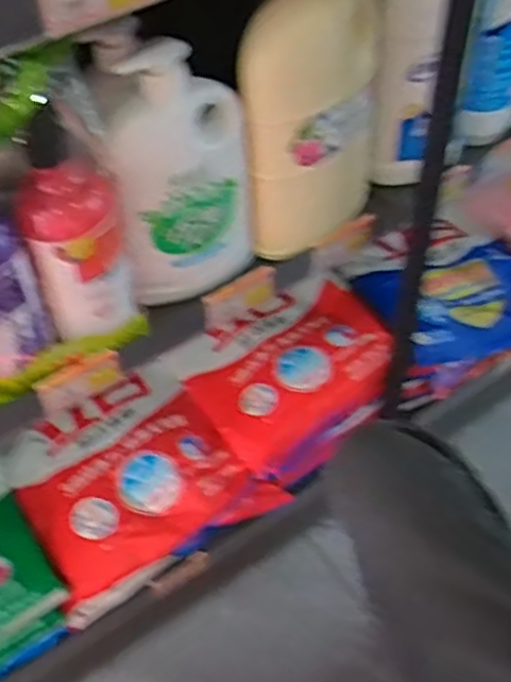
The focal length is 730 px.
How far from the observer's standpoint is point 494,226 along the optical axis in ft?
3.44

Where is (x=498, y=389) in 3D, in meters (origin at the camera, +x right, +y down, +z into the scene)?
(0.377, 0.074, 1.182)

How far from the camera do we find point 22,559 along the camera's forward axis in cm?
82.6

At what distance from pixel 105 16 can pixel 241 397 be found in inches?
22.00

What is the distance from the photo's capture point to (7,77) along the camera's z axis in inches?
18.38

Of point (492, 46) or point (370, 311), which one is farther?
point (370, 311)

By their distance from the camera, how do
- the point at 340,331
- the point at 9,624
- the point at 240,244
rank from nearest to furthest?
1. the point at 240,244
2. the point at 9,624
3. the point at 340,331

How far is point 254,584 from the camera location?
3.447 ft

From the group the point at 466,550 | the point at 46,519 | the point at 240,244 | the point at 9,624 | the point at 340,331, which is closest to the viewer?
the point at 466,550

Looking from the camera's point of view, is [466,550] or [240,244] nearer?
[466,550]

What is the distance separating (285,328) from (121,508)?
306 millimetres

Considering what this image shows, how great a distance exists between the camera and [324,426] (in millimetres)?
894

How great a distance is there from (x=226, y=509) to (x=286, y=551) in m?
0.23

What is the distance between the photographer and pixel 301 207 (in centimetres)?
68.4

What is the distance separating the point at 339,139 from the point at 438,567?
36.8 cm

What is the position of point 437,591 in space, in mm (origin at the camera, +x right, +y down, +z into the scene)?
(142, 197, 600)

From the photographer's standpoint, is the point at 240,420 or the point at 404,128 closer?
the point at 404,128

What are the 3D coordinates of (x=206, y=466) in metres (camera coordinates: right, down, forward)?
(-0.060, 0.152, 0.892)

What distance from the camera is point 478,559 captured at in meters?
0.60

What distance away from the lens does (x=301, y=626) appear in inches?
40.18

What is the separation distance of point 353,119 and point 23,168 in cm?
30.2

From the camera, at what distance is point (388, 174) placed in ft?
2.52

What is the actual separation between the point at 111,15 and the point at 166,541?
0.61 m
